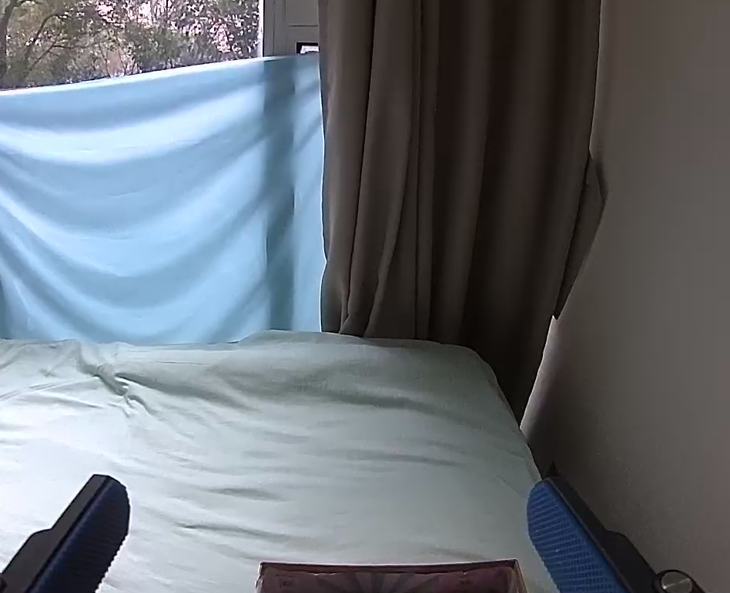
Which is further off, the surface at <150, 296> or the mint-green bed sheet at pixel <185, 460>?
The surface at <150, 296>.
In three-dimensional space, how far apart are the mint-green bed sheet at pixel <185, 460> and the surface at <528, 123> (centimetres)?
87 centimetres.
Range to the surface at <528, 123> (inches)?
33 inches.
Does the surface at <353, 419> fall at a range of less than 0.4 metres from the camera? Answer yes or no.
No.
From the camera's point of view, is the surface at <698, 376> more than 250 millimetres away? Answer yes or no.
Yes.
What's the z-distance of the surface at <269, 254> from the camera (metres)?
1.13 metres.
